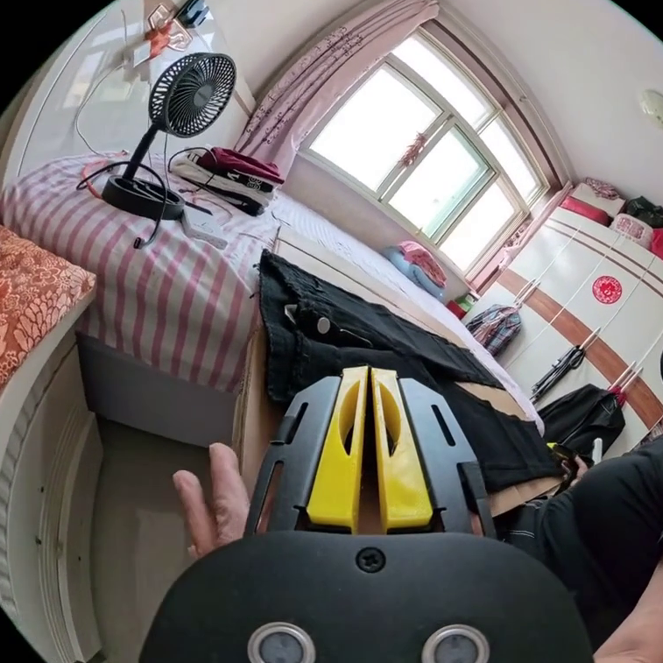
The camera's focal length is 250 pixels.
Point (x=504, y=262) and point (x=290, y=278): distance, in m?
The distance is about 4.082m.

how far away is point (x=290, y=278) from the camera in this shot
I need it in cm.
51.7cm.

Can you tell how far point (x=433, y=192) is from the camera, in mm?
3149mm, roughly.

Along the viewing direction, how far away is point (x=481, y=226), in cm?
344.6cm, roughly.

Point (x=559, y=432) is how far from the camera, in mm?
Close to 1628mm.

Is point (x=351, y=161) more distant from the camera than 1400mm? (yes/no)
Yes.

